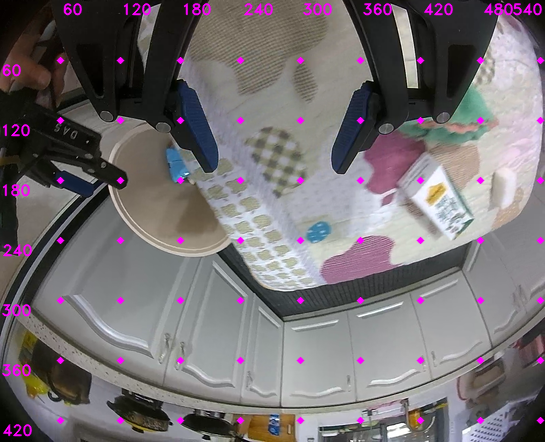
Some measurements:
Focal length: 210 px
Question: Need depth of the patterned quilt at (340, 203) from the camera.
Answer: 221 mm

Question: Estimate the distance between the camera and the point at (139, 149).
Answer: 335 mm

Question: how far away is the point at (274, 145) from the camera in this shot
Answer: 184 mm

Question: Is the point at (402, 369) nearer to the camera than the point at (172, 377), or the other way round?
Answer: The point at (172, 377)

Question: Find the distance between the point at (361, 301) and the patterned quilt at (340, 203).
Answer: 1314 mm

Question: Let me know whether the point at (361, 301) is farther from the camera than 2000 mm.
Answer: Nope

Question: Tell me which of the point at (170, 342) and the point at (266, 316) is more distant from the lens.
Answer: The point at (266, 316)

